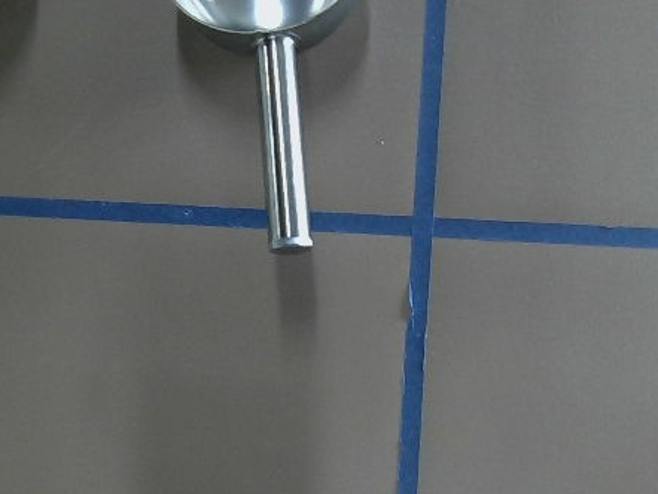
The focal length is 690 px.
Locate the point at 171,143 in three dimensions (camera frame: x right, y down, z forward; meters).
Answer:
(-0.080, -0.053, 0.353)

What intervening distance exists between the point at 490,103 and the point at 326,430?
182 mm

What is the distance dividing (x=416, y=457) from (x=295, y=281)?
0.105 m

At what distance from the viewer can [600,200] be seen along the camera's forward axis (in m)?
0.338

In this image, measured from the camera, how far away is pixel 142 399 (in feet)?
1.129

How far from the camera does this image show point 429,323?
339mm

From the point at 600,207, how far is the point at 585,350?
70 millimetres

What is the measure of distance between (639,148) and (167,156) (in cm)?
23.4

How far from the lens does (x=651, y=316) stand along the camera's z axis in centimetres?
33.3

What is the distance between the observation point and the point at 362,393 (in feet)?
1.108

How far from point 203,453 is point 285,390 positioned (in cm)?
5.2

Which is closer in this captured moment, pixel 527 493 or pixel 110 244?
pixel 527 493

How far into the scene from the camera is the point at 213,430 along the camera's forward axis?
341 mm

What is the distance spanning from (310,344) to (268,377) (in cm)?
2.7

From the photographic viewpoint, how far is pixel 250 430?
340 mm

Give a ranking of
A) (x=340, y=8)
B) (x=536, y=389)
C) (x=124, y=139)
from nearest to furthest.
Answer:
(x=340, y=8), (x=536, y=389), (x=124, y=139)

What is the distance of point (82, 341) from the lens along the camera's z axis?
348 mm

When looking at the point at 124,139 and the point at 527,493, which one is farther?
the point at 124,139

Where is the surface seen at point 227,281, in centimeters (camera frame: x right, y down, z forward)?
(-5.1, 1.8, 34.6)

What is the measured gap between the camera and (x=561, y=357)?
334 millimetres

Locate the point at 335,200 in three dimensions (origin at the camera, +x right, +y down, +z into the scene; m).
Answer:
(0.003, -0.023, 0.346)

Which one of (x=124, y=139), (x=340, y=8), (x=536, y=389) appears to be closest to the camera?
(x=340, y=8)
